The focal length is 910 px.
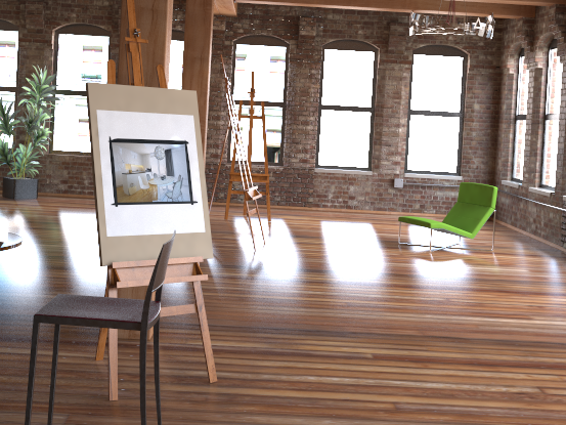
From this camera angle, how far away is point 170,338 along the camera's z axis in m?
5.85

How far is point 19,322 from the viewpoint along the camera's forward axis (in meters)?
6.06

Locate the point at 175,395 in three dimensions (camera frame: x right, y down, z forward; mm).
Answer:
(-545, 924, 4684)

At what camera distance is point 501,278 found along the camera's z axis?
29.7ft

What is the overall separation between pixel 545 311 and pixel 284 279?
7.47 feet

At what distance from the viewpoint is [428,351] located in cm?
590

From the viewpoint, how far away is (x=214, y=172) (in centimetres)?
1490

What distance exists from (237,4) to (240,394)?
10.7m

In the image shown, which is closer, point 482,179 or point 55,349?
point 55,349

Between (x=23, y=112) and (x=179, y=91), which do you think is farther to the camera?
(x=23, y=112)

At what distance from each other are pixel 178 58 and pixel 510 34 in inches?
212

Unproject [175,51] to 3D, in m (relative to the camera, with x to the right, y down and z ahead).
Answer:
(-1.78, -2.66, 14.87)

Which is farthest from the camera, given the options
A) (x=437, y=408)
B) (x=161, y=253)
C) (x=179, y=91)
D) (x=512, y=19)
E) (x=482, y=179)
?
(x=482, y=179)

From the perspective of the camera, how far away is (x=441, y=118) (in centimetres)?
1506

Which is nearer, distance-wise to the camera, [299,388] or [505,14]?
[299,388]

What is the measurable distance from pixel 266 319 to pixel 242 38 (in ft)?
29.6

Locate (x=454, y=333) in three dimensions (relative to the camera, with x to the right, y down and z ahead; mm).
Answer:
(1210, 844, 6471)

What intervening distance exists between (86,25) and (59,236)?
18.7 ft

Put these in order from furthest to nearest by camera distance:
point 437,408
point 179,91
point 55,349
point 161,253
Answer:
1. point 179,91
2. point 437,408
3. point 55,349
4. point 161,253

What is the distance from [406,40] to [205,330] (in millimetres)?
10644

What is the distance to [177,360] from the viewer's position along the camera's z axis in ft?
17.5

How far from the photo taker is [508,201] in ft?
46.3

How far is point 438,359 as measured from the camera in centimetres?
571
